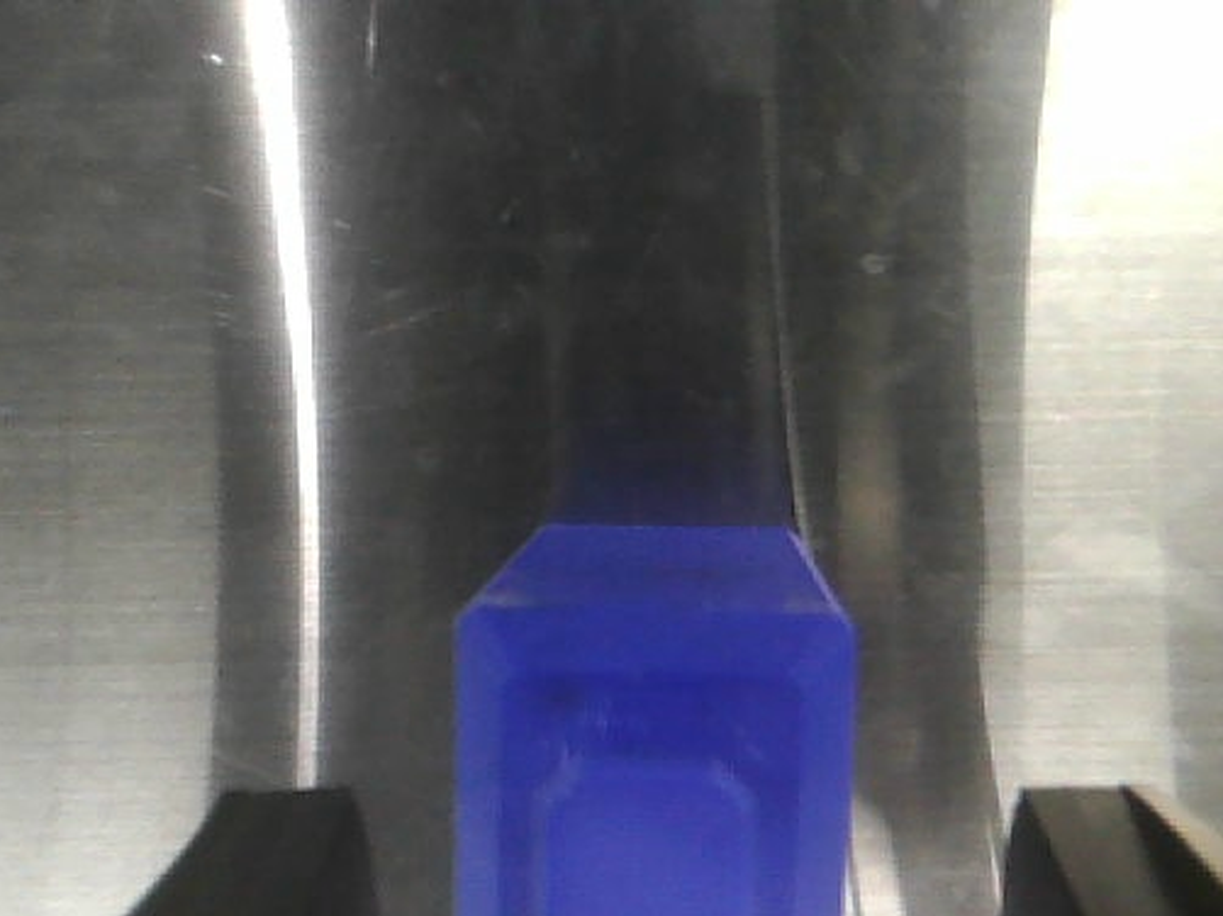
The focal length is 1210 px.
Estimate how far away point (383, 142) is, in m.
0.185
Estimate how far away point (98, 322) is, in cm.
18.5
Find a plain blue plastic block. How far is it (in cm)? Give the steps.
Position in the image: (659, 676)
Edge pixels: (459, 755), (851, 755)
Size in pixels = 851 - 459 = 392 px
True size ~ 4.3 cm
Depth = focal length * true size / size in pixels = 1210 * 4.3 / 392 = 13.3 cm
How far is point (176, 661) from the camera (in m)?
0.197
